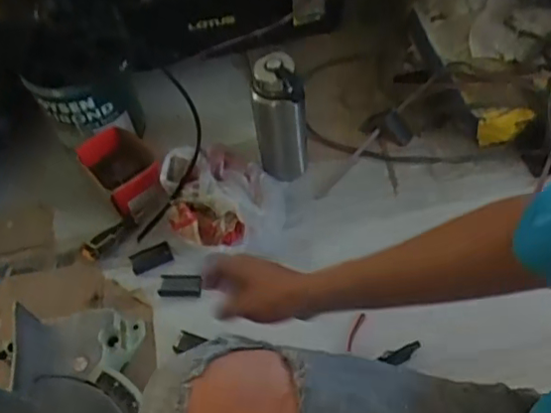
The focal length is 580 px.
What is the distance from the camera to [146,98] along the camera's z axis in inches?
46.41

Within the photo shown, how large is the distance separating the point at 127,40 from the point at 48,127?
222mm

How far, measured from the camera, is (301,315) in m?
0.58

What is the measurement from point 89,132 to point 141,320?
1.203ft

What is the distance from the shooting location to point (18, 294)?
97.8 centimetres

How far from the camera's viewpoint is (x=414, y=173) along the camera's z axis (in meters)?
1.10

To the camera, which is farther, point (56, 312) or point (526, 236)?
point (56, 312)

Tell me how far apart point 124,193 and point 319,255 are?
36.3 centimetres

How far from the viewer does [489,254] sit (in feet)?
1.68

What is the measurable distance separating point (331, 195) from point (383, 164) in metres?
0.14

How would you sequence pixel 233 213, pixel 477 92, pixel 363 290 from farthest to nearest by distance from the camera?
pixel 477 92 → pixel 233 213 → pixel 363 290

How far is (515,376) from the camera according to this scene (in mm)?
861

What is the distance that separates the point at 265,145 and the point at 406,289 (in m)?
0.55

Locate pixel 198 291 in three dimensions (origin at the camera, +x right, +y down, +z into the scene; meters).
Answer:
(-0.126, 0.138, 0.936)

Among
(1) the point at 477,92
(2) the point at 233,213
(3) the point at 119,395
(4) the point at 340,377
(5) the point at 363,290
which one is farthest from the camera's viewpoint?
(1) the point at 477,92

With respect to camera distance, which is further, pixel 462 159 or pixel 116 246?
pixel 462 159

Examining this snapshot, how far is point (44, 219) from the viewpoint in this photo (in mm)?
1065

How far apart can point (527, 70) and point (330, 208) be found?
473 millimetres

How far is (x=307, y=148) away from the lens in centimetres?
105.6

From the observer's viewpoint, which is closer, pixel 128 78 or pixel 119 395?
pixel 119 395

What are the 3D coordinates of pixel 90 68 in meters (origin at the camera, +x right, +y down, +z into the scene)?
(-0.365, -0.273, 1.143)

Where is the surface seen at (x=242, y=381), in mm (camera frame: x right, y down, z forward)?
(-23, 121, 396)

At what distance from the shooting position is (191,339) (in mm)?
907
